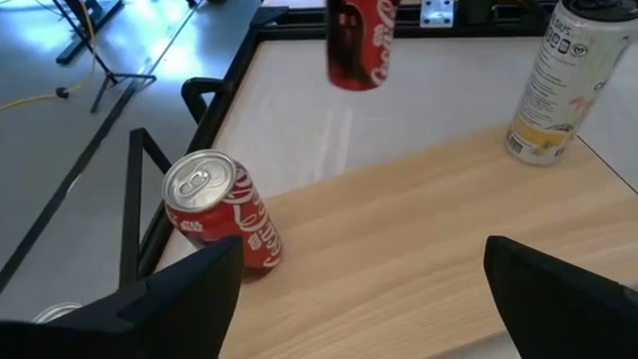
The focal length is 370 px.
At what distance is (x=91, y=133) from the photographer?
6.413 feet

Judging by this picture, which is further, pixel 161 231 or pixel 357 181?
pixel 161 231

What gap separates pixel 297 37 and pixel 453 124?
1.052ft

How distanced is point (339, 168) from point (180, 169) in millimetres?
231

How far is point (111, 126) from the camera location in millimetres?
1963

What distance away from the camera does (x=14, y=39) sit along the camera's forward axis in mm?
2730

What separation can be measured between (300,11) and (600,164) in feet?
1.72

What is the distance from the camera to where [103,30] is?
8.681 feet

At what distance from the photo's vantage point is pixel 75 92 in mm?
2204

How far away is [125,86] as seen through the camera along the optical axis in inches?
85.07

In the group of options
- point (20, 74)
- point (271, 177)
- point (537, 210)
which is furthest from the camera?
point (20, 74)

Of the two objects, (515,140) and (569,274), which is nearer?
(569,274)

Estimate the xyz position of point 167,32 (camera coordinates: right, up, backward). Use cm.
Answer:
(-102.6, 99.4, -249.0)

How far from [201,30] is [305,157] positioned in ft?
7.59

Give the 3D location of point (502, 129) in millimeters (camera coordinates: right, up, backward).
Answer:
(200, 54, -400)

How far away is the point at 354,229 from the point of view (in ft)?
1.15

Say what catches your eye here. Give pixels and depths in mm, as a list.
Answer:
- tall pale can (567, 74): 285 mm

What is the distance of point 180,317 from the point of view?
71 mm
